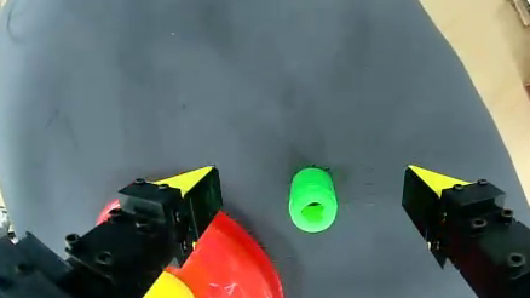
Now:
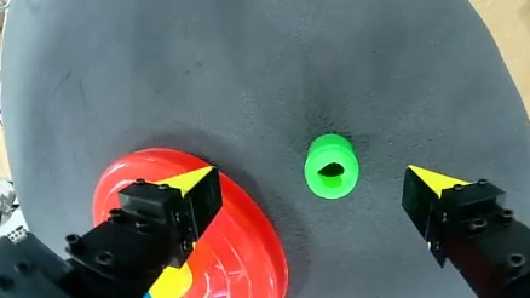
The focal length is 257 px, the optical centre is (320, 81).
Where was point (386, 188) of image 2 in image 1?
[369, 212]
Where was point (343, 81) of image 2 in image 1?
[320, 116]
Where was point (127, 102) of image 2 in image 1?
[115, 139]
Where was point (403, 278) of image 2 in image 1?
[391, 288]
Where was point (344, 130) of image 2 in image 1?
[323, 162]
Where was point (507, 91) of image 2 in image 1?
[480, 111]
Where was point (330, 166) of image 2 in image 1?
[314, 200]
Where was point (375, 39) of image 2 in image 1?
[350, 73]
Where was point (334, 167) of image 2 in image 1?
[317, 201]
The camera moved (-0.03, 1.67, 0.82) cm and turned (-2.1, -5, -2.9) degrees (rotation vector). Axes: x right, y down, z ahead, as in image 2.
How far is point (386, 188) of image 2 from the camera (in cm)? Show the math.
Same point in image 1: (369, 212)
Lens distortion: too large to triangulate
Depth by eye ~ 14.8 cm
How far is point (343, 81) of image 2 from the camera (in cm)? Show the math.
Same point in image 1: (320, 116)
Lens distortion: small
Without the rotation = (320, 116) rotated by (2.1, 5, 2.9) degrees = (341, 107)
Disparity in y = 107 - 81 = 26 px
Pixels from centre = 107 - 81 = 26 px
Depth = (focal length * move down - pixels from centre * move ahead) / disparity = (257 * 1.67 - 26 * 0.82) / 26 = (429.19 - 21.32) / 26 = 407.87 / 26 = 15.7 cm
